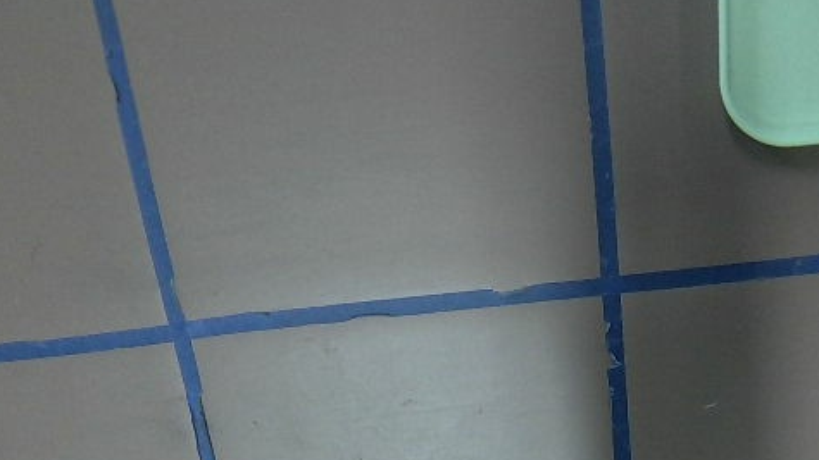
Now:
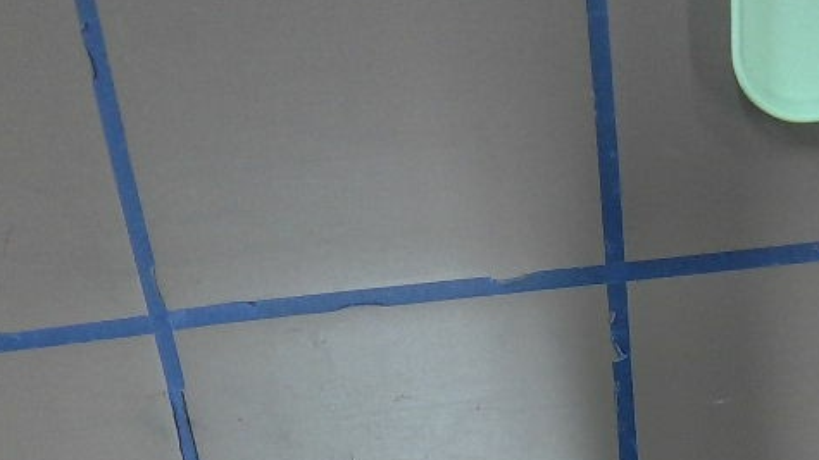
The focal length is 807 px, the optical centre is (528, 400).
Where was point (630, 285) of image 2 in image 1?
[624, 297]
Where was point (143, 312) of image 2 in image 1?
[164, 322]
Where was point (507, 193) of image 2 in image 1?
[509, 211]
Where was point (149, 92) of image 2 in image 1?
[169, 114]
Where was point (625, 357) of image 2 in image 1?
[619, 364]
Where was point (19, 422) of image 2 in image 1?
[45, 425]
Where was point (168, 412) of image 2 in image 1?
[186, 416]
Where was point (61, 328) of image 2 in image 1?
[85, 336]
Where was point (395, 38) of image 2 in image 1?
[403, 65]
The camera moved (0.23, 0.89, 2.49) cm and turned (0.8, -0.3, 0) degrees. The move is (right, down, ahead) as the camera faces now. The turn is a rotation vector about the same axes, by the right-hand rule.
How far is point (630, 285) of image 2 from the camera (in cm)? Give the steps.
Match in image 1: (624, 297)
Lens distortion: small
Corrected for the turn = (624, 297) rotated by (-0.8, 0.3, 0) degrees = (628, 308)
Disparity in y = 308 - 285 = 23 px
Pixels from centre = 308 - 400 = -92 px
Depth = (focal length * move down - pixels from centre * move ahead) / disparity = (807 * 0.89 - (-92) * 2.49) / 23 = (718.23 - (-229.08)) / 23 = 947.31 / 23 = 41.2 cm
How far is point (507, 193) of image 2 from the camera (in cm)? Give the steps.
Match in image 1: (509, 211)
Lens distortion: small
Corrected for the turn = (509, 211) rotated by (-0.8, 0.3, 0) degrees = (513, 223)
Disparity in y = 223 - 193 = 30 px
Pixels from centre = 223 - 400 = -177 px
Depth = (focal length * move down - pixels from centre * move ahead) / disparity = (807 * 0.89 - (-177) * 2.49) / 30 = (718.23 - (-440.73)) / 30 = 1158.96 / 30 = 38.6 cm
